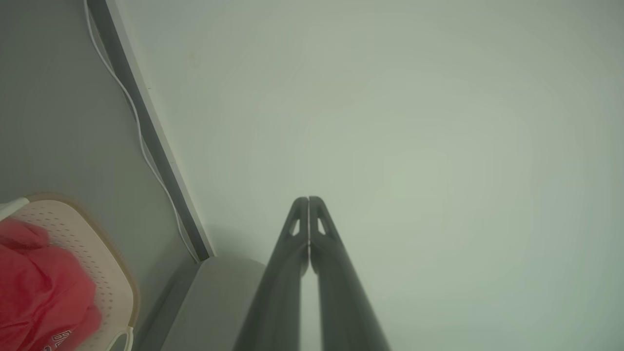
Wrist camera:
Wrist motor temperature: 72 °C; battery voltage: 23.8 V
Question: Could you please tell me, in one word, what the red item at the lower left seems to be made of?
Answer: Fabric

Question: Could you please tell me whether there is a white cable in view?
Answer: Yes, there is a thin white cable in view.

Question: What is the distance between the camera and the spot at pixel <578, 183>? Use a full sentence.
Answer: The camera sees the spot at pixel <578, 183> at a depth of 69.6 centimetres.

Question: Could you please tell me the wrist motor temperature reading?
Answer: It is 72 °C.

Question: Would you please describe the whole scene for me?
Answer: The view shows a large, plain pale wall, with a grey surface on the left and a thin white cable running along its edge. A light-coloured basket with small holes holds a red cloth item at the lower left. The gripper's two fingers reach up from the bottom centre, with their tips together.

